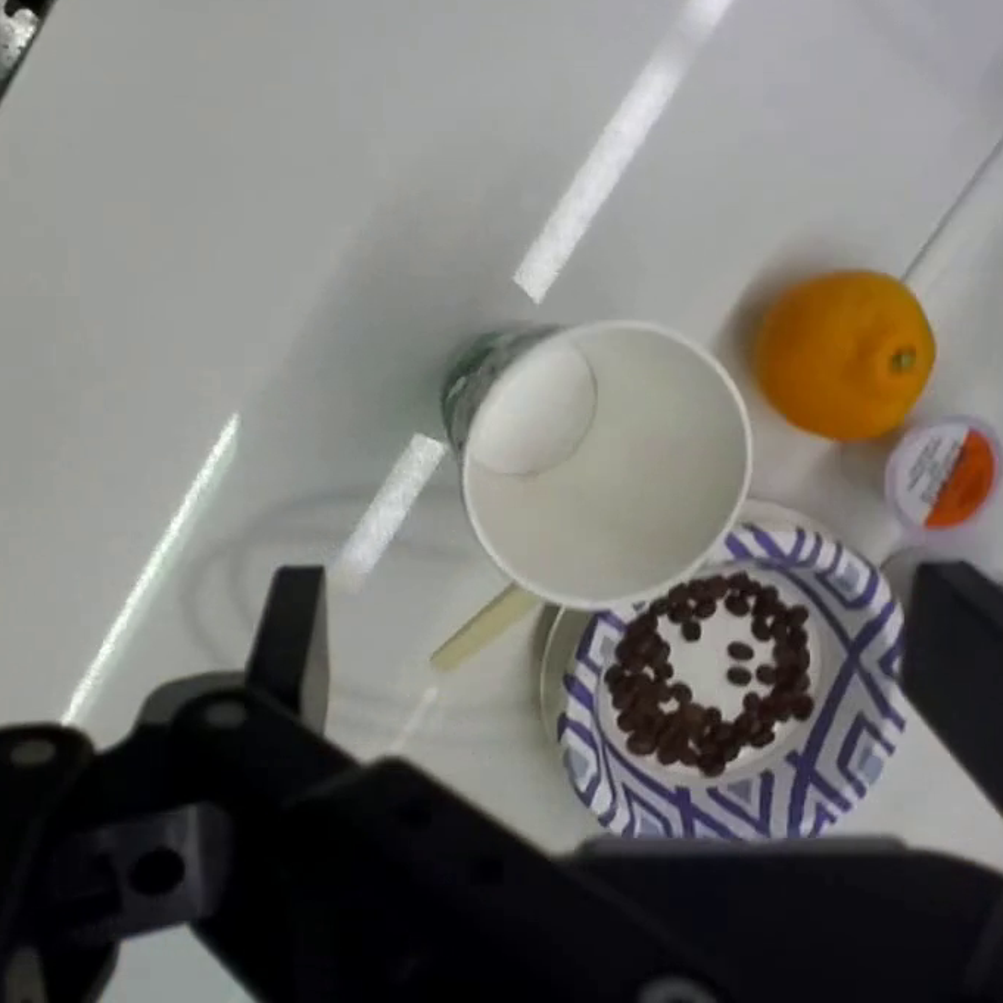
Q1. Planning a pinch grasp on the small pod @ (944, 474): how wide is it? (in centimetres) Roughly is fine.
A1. 5 cm

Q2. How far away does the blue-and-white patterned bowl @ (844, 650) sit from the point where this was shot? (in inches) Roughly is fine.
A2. 18 in

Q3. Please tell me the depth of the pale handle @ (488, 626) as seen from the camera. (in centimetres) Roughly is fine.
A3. 45 cm

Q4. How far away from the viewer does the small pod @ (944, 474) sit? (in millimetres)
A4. 407 mm

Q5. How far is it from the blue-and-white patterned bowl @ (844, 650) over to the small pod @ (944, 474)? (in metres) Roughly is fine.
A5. 0.09 m

